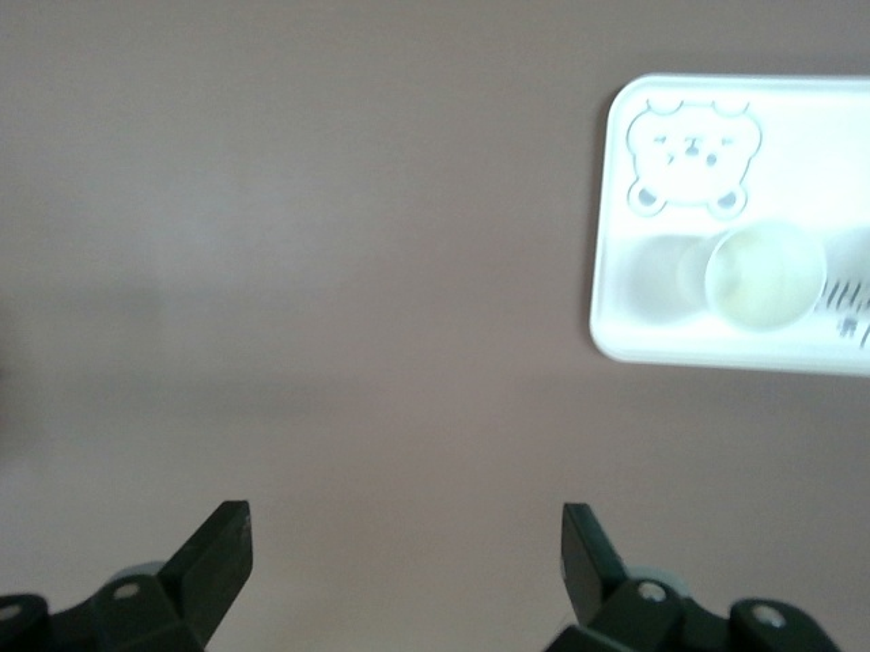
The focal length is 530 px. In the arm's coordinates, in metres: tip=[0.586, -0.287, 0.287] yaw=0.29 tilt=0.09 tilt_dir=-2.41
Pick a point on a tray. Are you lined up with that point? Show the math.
Tray: pixel (778, 146)
Spot straight below the gripper: (454, 360)
Offset right in the image ~ 0.256 m
Offset up in the image ~ 0.168 m
Image right, in the arm's axes = (cos(yaw), sin(yaw)) = (cos(0.29), sin(0.29)) = (0.958, 0.286)
Image up, in the arm's axes = (-sin(yaw), cos(yaw)) = (-0.286, 0.958)
Move = offset right * image right + offset up * image up = 0.256 * (0.958, 0.286) + 0.168 * (-0.286, 0.958) = (0.197, 0.234) m
Target = tip + move = (0.586, -0.287) + (0.197, 0.234) = (0.783, -0.053) m
Length of the move = sqrt(0.197**2 + 0.234**2) = 0.306 m
Lined up (within 0.02 m)? 0.306 >= 0.02, so no
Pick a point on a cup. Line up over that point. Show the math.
Cup: pixel (756, 275)
Spot straight below the gripper: (454, 360)
Offset right in the image ~ 0.240 m
Offset up in the image ~ 0.068 m
Image right, in the arm's axes = (cos(yaw), sin(yaw)) = (cos(0.29), sin(0.29)) = (0.958, 0.286)
Image up, in the arm's axes = (-sin(yaw), cos(yaw)) = (-0.286, 0.958)
Move = offset right * image right + offset up * image up = 0.240 * (0.958, 0.286) + 0.068 * (-0.286, 0.958) = (0.210, 0.134) m
Target = tip + move = (0.586, -0.287) + (0.210, 0.134) = (0.796, -0.153) m
Length of the move = sqrt(0.210**2 + 0.134**2) = 0.249 m
Already lined up (within 0.02 m)? 0.249 >= 0.02, so no
